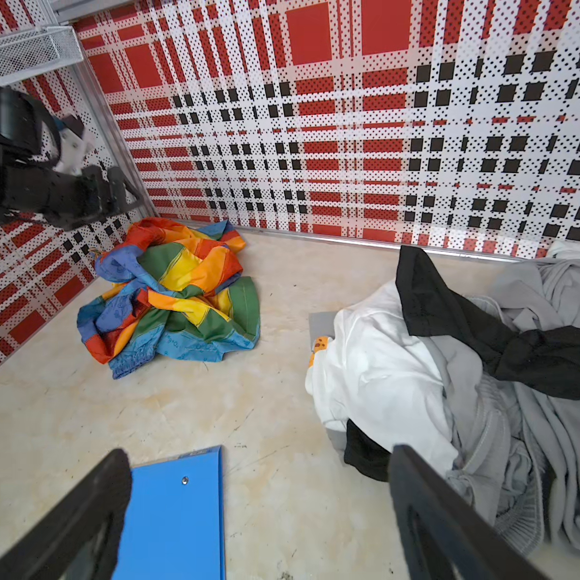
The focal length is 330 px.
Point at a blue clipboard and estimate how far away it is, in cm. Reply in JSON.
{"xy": [172, 542], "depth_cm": 34.9}
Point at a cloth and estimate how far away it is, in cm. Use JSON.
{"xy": [179, 307], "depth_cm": 51.4}
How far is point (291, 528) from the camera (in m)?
0.34
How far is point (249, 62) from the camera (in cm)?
57.8
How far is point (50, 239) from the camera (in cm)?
74.1
